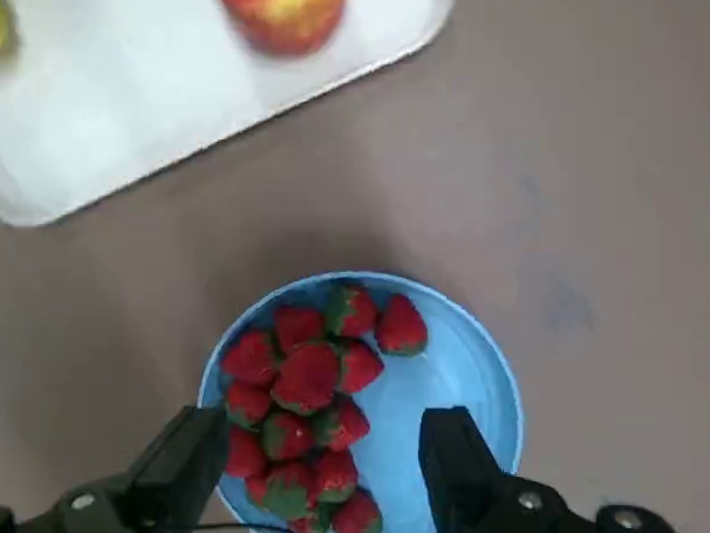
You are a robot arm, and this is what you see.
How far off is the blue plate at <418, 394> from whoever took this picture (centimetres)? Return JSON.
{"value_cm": 29.0}
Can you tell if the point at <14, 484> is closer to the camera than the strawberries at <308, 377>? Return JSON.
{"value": false}
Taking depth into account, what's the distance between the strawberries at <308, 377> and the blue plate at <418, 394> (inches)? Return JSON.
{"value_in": 3.0}
